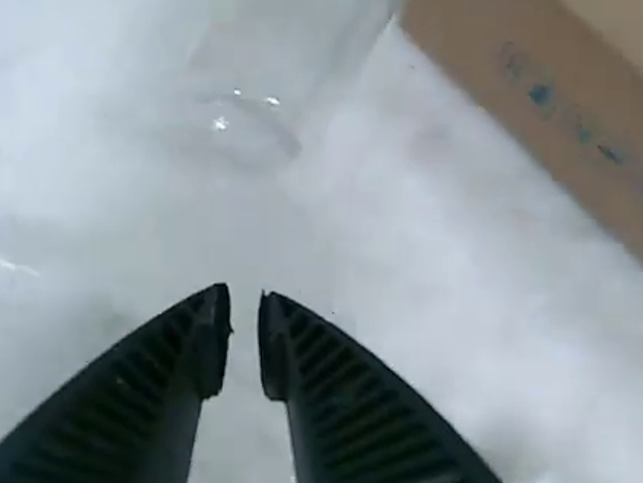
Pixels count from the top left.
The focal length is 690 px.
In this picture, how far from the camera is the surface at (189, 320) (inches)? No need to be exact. 5in
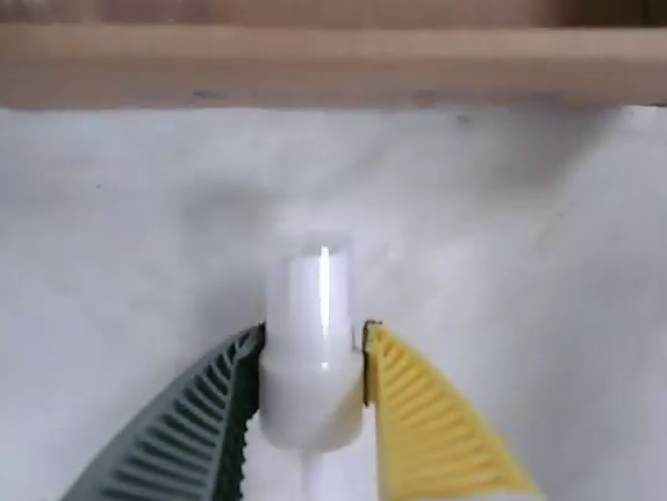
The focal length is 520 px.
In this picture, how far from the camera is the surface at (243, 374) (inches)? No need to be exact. 4in
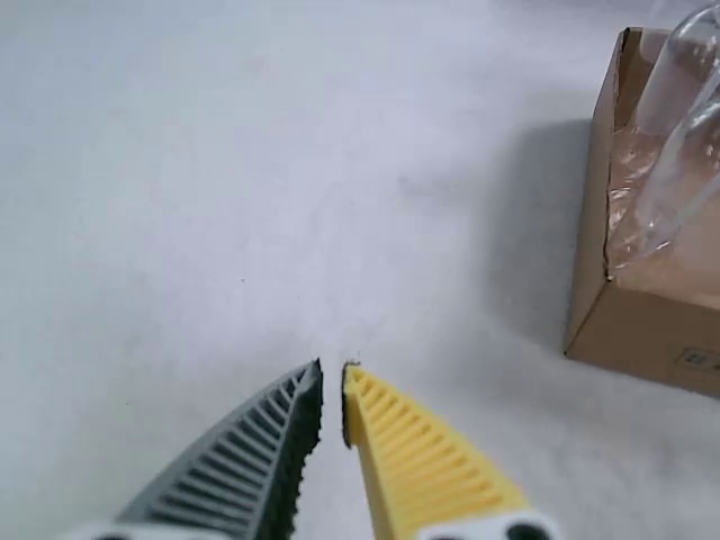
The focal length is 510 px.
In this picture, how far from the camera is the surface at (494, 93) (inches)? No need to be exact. 11in
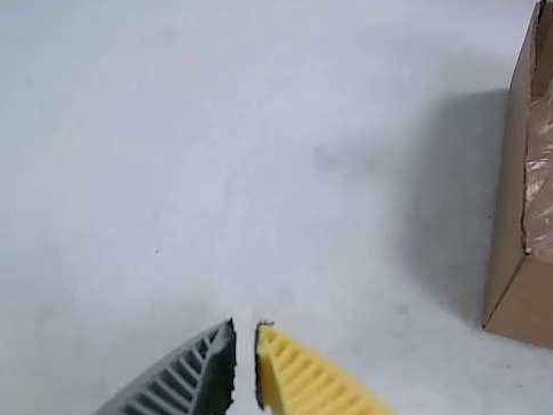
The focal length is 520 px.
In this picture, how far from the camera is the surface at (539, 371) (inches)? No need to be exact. 7in
